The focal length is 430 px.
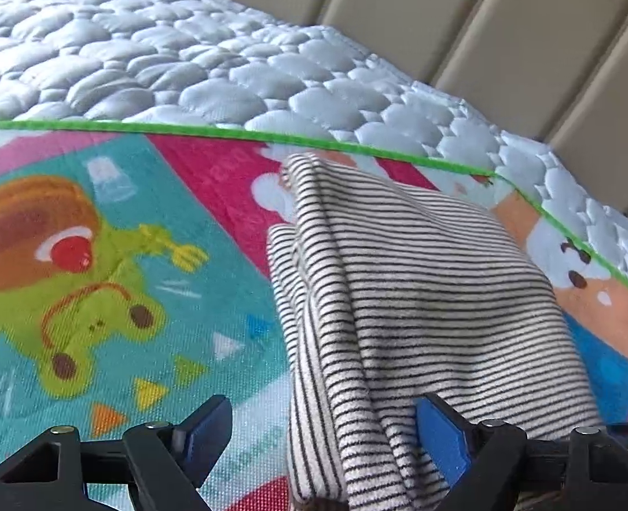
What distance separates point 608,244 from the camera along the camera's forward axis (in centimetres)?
45.0

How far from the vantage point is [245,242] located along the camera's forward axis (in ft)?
0.828

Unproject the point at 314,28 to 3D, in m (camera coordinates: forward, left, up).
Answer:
(0.552, 0.001, 0.320)

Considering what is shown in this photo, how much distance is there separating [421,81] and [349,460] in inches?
22.71

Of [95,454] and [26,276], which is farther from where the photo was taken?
[26,276]

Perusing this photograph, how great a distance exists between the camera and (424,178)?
366 millimetres

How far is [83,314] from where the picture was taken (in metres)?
0.184

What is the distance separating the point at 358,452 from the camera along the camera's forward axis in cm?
11.6

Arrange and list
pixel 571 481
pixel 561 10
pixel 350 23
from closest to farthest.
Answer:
pixel 571 481 → pixel 561 10 → pixel 350 23

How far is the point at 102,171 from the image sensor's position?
9.81 inches

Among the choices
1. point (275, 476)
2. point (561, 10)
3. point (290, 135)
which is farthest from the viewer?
point (561, 10)

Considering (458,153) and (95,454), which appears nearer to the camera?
(95,454)

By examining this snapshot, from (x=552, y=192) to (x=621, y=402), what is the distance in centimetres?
30.2

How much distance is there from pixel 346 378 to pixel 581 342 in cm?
27.1

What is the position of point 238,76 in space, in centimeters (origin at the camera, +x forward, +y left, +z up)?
(39.7, 7.4, 17.6)

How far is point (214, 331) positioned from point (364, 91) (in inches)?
14.24

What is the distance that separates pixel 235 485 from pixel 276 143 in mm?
246

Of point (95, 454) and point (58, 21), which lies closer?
point (95, 454)

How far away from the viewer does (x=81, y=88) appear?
30.5 centimetres

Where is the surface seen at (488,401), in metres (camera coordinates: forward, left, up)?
(0.143, -0.064, -0.052)

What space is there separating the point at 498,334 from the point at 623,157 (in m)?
0.551

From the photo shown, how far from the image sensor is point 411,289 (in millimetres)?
146

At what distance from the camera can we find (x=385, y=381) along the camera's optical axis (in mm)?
131
